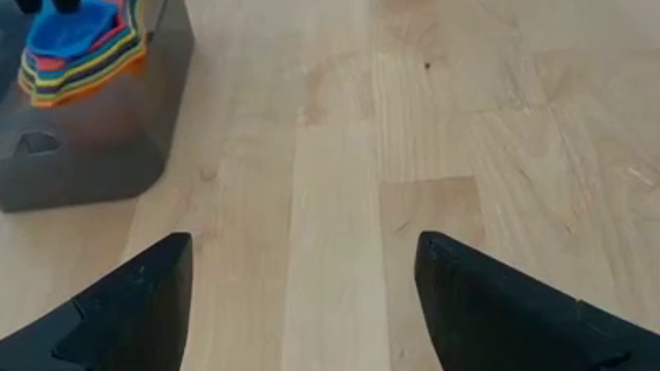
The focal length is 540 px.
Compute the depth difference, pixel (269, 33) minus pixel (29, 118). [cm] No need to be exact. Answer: 14 cm
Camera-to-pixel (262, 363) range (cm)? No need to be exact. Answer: 24 cm
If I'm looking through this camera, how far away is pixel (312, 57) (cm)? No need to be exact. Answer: 37 cm
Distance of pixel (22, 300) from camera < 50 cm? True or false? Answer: True
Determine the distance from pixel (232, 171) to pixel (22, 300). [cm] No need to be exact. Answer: 14 cm
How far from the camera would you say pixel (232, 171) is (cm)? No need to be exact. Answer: 31 cm
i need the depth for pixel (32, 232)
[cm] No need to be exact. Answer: 31 cm
